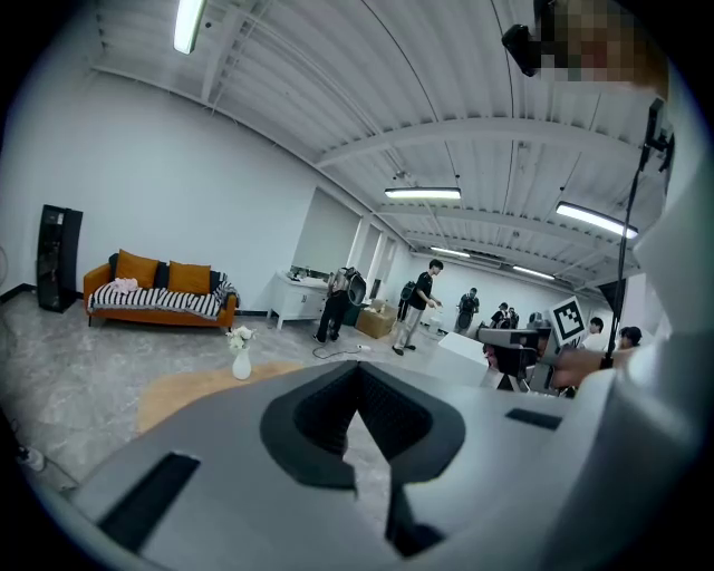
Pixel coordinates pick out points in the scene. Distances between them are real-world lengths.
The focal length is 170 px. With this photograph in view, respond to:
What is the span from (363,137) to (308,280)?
7.662ft

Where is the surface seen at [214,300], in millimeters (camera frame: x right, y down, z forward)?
(-1657, 218, 1659)

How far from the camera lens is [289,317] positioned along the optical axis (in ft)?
8.26

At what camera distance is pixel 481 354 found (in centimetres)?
211.0

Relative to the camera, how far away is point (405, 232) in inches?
199.67

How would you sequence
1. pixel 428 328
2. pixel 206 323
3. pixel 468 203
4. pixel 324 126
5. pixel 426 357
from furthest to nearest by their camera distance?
pixel 428 328
pixel 426 357
pixel 468 203
pixel 324 126
pixel 206 323

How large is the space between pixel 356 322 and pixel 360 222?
2.38 meters

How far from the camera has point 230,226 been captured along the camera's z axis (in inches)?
75.67

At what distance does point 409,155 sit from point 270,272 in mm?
2693

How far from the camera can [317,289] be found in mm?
2796

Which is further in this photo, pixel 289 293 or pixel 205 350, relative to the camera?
pixel 289 293

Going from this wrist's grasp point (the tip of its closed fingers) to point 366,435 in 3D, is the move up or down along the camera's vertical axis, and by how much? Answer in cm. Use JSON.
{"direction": "down", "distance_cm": 117.1}

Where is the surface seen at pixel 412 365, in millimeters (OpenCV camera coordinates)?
(941, 1357, 2504)

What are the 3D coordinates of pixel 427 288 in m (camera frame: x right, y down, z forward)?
(1.326, 0.109, 2.900)

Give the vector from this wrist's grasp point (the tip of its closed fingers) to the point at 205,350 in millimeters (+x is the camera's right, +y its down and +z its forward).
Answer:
(-1515, 643, 1199)

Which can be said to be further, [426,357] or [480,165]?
[426,357]

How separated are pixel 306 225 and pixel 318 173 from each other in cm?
99.1

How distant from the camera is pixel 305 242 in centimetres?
298.7

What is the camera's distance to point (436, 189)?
191.8 centimetres

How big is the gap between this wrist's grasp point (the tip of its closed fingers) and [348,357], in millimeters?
2369

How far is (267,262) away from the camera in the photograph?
97.73 inches

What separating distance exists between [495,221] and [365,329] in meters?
3.18

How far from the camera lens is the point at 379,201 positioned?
11.851 ft

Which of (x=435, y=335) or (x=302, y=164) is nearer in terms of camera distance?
(x=302, y=164)

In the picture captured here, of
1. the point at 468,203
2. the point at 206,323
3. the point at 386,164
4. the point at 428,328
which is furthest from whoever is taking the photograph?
the point at 428,328

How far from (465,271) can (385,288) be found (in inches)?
110.07

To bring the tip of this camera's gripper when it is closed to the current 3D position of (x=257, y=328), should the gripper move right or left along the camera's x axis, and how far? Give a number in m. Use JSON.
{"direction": "left", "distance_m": 1.408}
